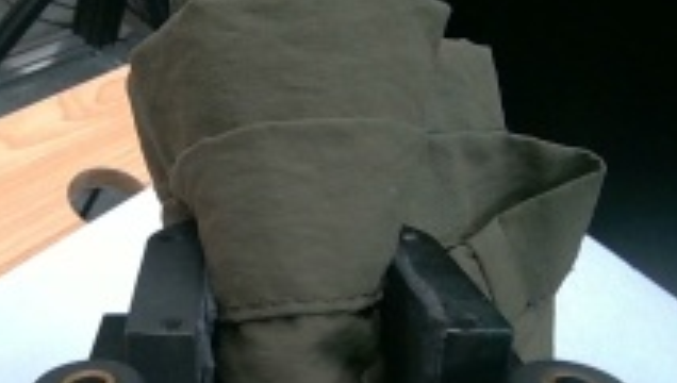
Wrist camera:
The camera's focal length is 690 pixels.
The garment at column 301, row 205 sits 0.092 meters from the camera.
From where the picture was taken, point column 46, row 84 is about 1.391 meters away.
In camera coordinates, point column 314, row 282 has a depth of 0.091 meters.
The straight-line distance between point column 113, row 298 and the garment at column 301, row 205 is 0.250 meters.
